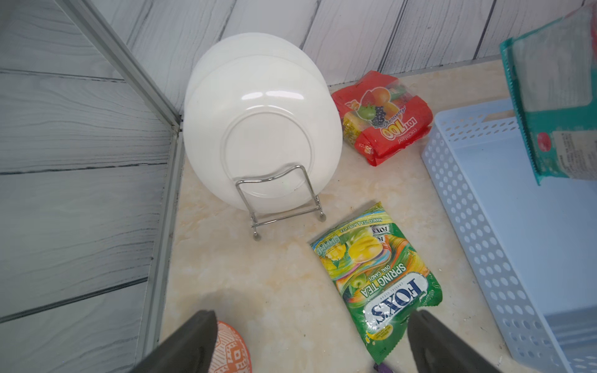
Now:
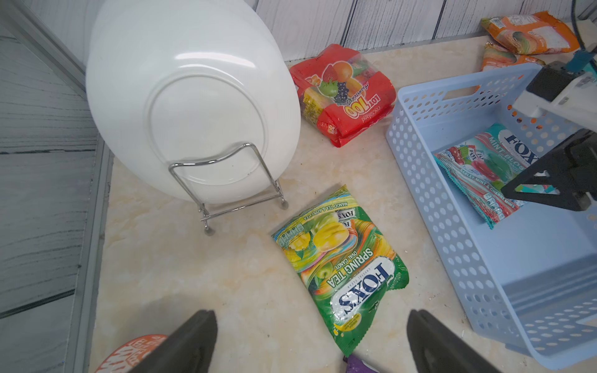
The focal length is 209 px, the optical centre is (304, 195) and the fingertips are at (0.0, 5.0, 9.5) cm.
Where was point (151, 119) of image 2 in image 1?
[226, 145]
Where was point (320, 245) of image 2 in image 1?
[354, 257]
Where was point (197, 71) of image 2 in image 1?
[264, 109]
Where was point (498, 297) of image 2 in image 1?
[539, 325]
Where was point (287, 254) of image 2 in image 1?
[324, 263]
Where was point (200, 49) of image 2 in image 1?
[267, 91]
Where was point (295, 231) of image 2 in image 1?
[332, 242]
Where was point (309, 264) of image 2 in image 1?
[344, 273]
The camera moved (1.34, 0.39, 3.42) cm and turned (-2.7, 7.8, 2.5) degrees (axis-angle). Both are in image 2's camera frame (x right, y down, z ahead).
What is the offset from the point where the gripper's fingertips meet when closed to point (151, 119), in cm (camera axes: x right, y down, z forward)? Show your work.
Same point in image 1: (226, 145)
Lens distortion: small
Without the rotation = (226, 145) rotated by (2.7, -7.8, -2.5) degrees = (188, 135)
Parallax in x = 188 - 151 = 37 px
Pixels from centre = 188 - 304 = -116 px
Depth = (focal length * move right - pixels from centre * move ahead) / parallax = (209 * 1.34 - (-116) * 3.42) / 37 = (280.06 - (-396.72)) / 37 = 676.78 / 37 = 18.3 cm
Right of the camera ~ -13.5 cm
Down from the camera ~ -6.3 cm
Offset = (right, down, depth) - fingertips = (-13.5, -6.3, 18.3) - (0.0, 5.0, 9.5) = (-13.5, -11.3, 8.8) cm
Is that point where the fingertips would close? no
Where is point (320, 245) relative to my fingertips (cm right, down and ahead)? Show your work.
Same point in image 1: (354, 257)
Lens distortion: small
Without the rotation = (354, 257) rotated by (2.7, -7.8, -2.5) degrees = (327, 244)
Parallax in x = 327 - 320 = 7 px, too small to triangulate
Depth ~ 28.2 cm
Right of the camera ~ 2.0 cm
Down from the camera ~ 6.3 cm
Offset = (right, down, depth) - fingertips = (2.0, 6.3, 28.2) - (0.0, 5.0, 9.5) = (2.0, 1.3, 18.7) cm
Is that point where the fingertips would close? no
